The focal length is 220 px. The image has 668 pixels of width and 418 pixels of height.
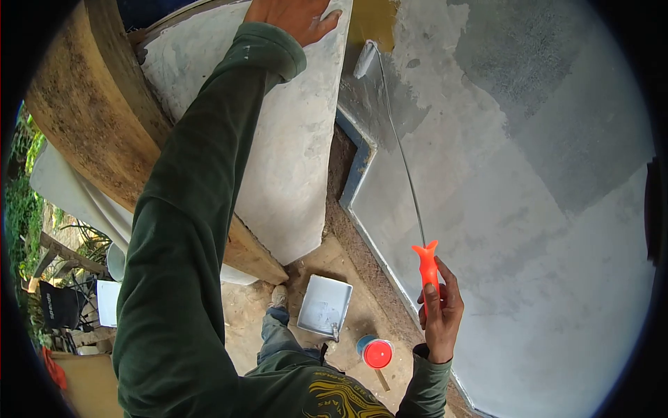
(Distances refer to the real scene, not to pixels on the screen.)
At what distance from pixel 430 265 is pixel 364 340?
1128mm

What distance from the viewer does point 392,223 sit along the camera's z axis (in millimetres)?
701

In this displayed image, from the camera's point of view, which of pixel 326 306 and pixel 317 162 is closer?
pixel 317 162

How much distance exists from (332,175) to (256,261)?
536 mm

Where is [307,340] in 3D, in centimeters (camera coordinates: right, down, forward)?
(-16.6, 82.0, 117.6)

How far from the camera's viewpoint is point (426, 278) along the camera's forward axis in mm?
319

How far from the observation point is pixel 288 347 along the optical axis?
0.613m

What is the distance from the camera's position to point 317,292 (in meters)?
1.247

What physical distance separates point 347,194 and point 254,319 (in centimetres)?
95.9

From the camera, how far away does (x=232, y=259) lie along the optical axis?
50.5 centimetres

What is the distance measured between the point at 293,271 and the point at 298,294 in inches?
5.99

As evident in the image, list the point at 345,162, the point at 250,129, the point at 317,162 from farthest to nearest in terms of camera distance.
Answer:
the point at 345,162 > the point at 317,162 > the point at 250,129

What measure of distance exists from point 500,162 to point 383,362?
3.808 feet

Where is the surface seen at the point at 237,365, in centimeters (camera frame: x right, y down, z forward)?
(-63.2, 101.5, 104.0)

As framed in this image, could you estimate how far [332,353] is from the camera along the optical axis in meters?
1.124

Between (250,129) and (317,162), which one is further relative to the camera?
(317,162)

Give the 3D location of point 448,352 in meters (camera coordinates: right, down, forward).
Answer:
(0.187, 0.229, 0.255)

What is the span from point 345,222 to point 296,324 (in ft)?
2.259

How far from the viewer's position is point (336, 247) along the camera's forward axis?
4.595 feet

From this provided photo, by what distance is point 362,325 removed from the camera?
1.232 meters

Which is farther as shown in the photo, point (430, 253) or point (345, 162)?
point (345, 162)

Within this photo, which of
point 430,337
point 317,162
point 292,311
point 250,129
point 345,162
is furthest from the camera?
point 292,311

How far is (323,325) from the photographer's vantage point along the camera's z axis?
1.182 metres
